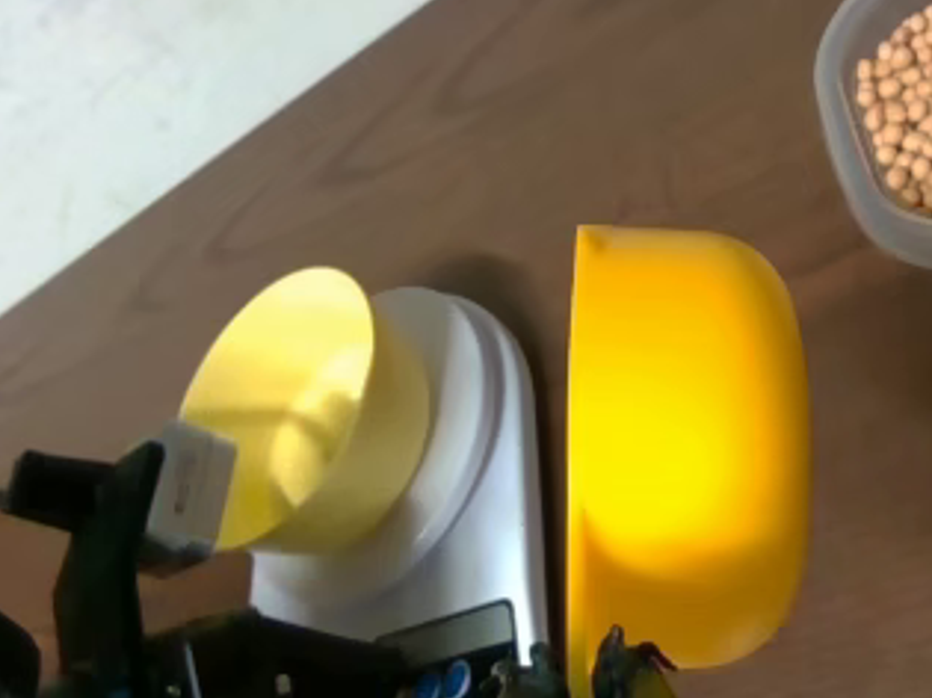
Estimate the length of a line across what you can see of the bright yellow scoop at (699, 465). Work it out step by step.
Physical size ~ 2.9 cm
Edge pixels: (569, 465), (809, 465)
Size in pixels = 809 - 569 = 240 px
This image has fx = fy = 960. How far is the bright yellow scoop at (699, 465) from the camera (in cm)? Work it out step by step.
Distance = focal length * physical size / size in pixels = 960 * 2.9 / 240 = 11.6 cm
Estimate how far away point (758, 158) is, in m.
0.391
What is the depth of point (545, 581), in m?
0.367
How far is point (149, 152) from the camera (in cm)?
70.2
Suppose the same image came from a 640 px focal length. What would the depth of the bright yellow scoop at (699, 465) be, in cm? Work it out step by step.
Distance = focal length * physical size / size in pixels = 640 * 2.9 / 240 = 7.7 cm
